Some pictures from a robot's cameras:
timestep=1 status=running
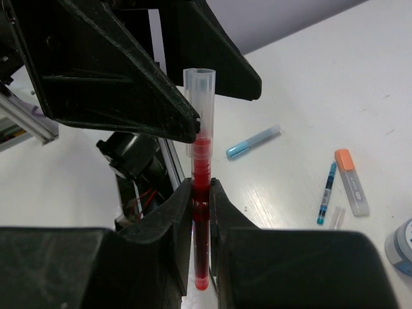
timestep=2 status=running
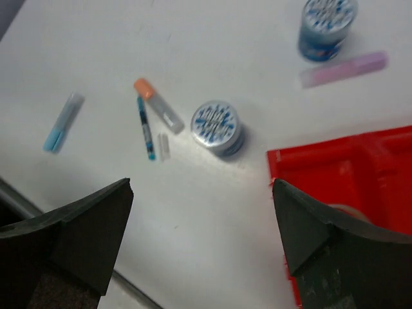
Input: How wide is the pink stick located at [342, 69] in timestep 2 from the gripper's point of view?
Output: 2.7 cm
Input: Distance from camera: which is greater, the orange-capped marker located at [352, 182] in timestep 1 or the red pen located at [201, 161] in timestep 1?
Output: the orange-capped marker
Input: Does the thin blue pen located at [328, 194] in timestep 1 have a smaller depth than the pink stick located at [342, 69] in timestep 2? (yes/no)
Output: no
